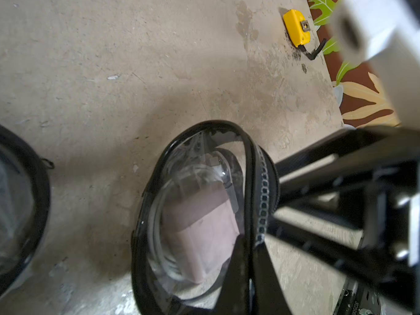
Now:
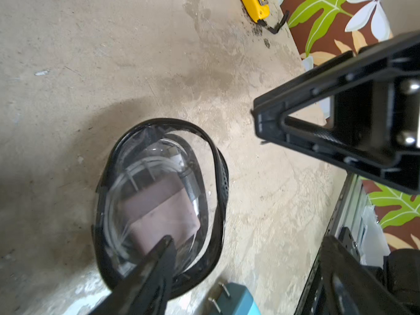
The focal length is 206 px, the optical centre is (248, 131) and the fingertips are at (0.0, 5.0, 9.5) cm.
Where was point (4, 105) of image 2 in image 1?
[78, 106]
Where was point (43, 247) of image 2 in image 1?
[92, 258]
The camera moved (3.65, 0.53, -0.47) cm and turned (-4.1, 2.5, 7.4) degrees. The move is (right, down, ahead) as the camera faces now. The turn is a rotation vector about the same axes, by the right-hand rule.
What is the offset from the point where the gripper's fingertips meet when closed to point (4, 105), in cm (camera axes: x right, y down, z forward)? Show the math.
Match in image 1: (78, 106)
Lens distortion: small
With the camera's turn undone = (78, 106) rotated by (4.1, -2.5, -7.4) degrees = (58, 114)
Parallax in x = 58 − 4 = 54 px
Pixels from centre = 58 − 248 = -190 px
Depth = (focal length × move right − pixels from centre × move ahead) ÷ parallax = (206 × 3.65 − (-190) × (-0.47)) ÷ 54 = (751.9 − 89.3) ÷ 54 = 662.6 ÷ 54 = 12.3 cm
Right of the camera ≈ -14.6 cm
Down from the camera ≈ -1.4 cm
Offset = (right, down, depth) − fingertips = (-14.6, -1.4, 12.3) − (0.0, 5.0, 9.5) = (-14.6, -6.4, 2.8) cm
If I closed now, would that point be between the fingertips? no
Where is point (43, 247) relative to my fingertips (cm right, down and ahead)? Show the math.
Match in image 1: (92, 258)
Lens distortion: small
With the camera's turn undone = (92, 258) rotated by (4.1, -2.5, -7.4) degrees = (102, 261)
Parallax in x = 102 − 43 = 59 px
Pixels from centre = 102 − 248 = -146 px
Depth = (focal length × move right − pixels from centre × move ahead) ÷ parallax = (206 × 3.65 − (-146) × (-0.47)) ÷ 59 = (751.9 − 68.62) ÷ 59 = 683.28 ÷ 59 = 11.6 cm
Right of the camera ≈ -11.6 cm
Down from the camera ≈ 6.1 cm
Offset = (right, down, depth) − fingertips = (-11.6, 6.1, 11.6) − (0.0, 5.0, 9.5) = (-11.6, 1.1, 2.1) cm
If I closed now, would that point be between the fingertips? no
